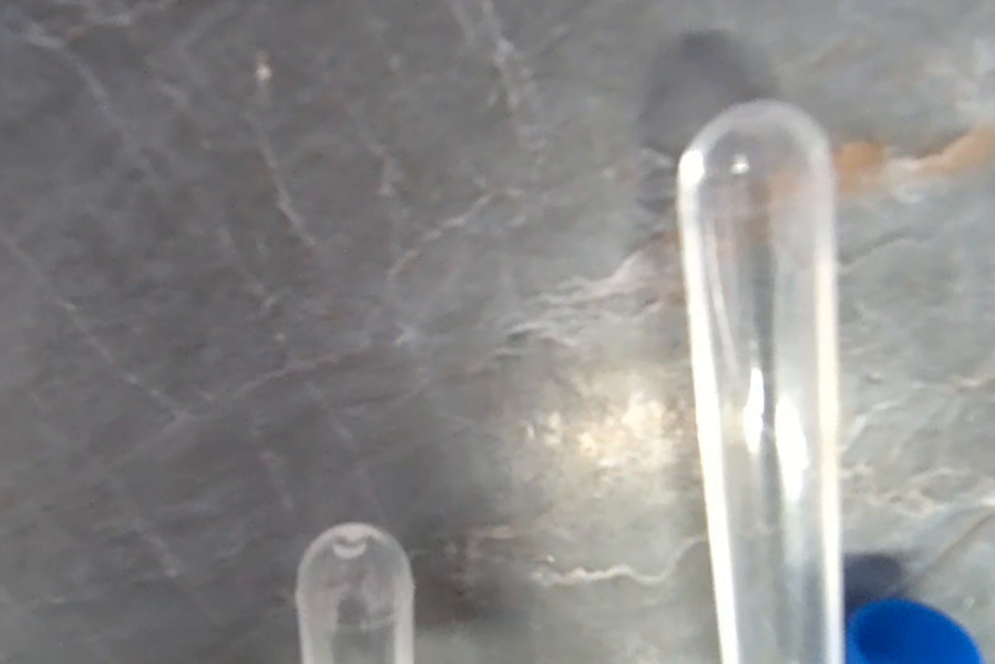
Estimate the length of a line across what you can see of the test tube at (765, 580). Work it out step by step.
Actual size: about 1.5 cm
Edge pixels: (714, 581), (840, 579)
Size in pixels = sqrt((840 - 714)^2 + (581 - 579)^2) = 126 px
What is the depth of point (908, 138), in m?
0.075
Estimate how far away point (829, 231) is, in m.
0.077
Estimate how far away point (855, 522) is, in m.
0.096
